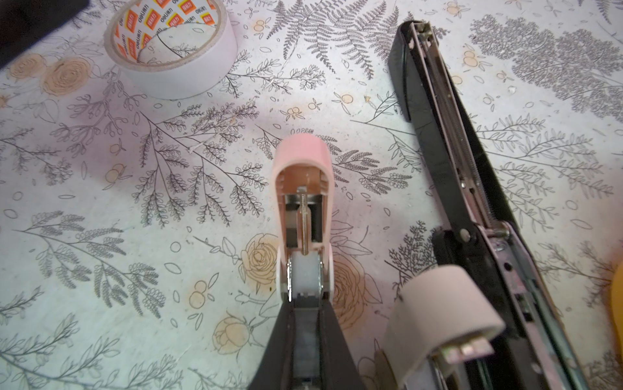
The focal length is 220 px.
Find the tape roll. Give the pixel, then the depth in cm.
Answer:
(202, 67), 15.8 cm

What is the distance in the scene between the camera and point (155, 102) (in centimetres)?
17.0

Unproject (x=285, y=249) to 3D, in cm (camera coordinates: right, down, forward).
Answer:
(-1.0, 2.6, 9.9)

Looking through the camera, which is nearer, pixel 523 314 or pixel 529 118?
pixel 523 314

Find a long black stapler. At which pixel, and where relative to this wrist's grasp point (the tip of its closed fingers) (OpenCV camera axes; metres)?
(438, 135), offset (0.076, -0.079, 0.031)

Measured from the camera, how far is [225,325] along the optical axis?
0.12 metres

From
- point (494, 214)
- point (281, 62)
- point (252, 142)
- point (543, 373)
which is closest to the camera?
point (543, 373)

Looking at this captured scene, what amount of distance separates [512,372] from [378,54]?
203 millimetres

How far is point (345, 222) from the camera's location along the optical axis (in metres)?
0.14

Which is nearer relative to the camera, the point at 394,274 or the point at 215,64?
the point at 394,274

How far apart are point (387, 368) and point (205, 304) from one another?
9.6 centimetres

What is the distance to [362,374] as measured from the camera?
0.357ft

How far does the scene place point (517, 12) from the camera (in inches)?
7.80

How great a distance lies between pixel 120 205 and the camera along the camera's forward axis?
142mm

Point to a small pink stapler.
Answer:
(303,162)

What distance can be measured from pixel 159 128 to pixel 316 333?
16.6cm

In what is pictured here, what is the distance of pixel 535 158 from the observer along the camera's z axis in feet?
0.49

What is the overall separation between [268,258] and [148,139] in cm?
12.1

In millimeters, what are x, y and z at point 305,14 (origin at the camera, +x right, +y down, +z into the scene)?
(-2, -151, 202)

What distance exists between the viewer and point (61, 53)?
0.623ft
